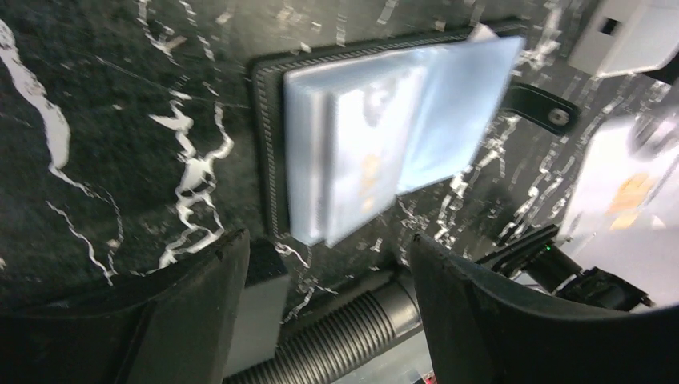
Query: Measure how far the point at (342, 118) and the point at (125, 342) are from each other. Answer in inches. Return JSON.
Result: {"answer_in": 4.2}
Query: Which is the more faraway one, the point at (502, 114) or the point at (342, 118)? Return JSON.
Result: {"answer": "point at (502, 114)"}
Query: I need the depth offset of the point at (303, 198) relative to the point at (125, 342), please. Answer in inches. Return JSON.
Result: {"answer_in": 4.3}
